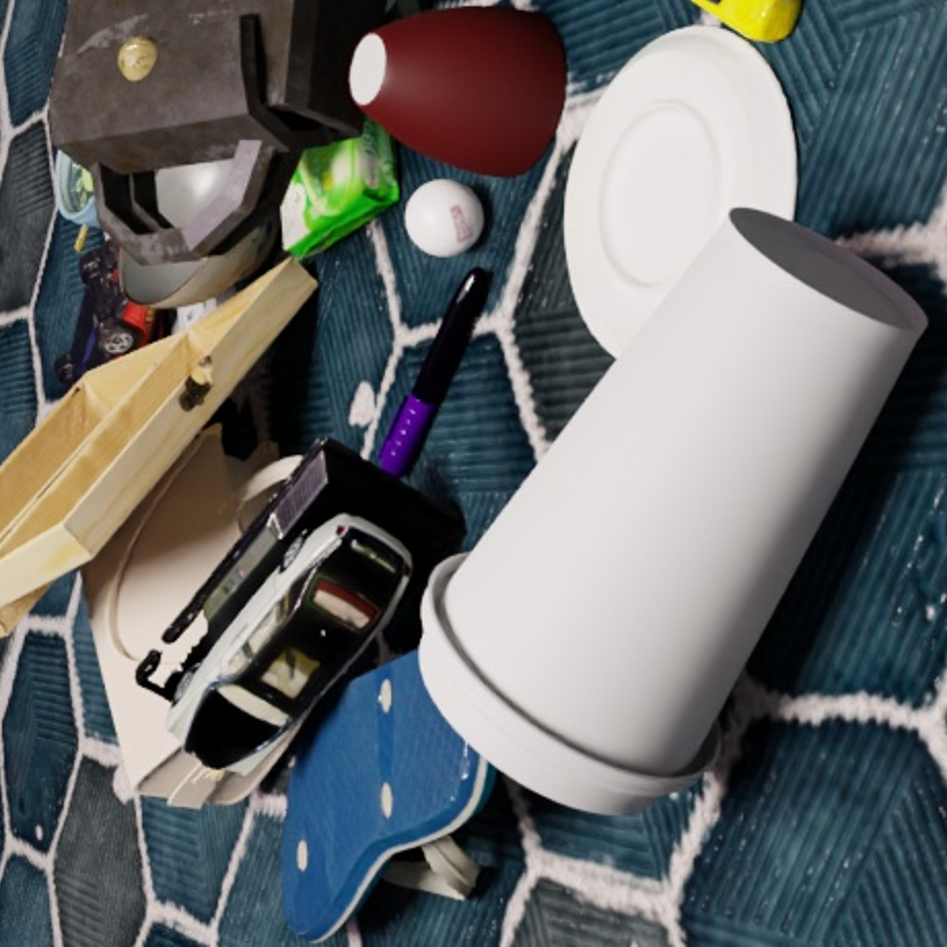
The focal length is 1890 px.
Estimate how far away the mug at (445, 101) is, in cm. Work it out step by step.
Edge pixels: (348, 88), (566, 88)
Actual span parallel to the image plane ≈ 11.1 cm
Span in pixels = 566 - 348 = 218 px
Depth = focal length × actual span / span in pixels = 1890 × 11.1 / 218 = 96.2 cm
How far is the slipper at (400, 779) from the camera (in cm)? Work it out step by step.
Edge pixels: (287, 923), (483, 758)
Actual span parallel to the image plane ≈ 12.7 cm
Span in pixels = √((483 - 287)² + (923 - 758)²) = 256 px
Depth = focal length × actual span / span in pixels = 1890 × 12.7 / 256 = 93.8 cm
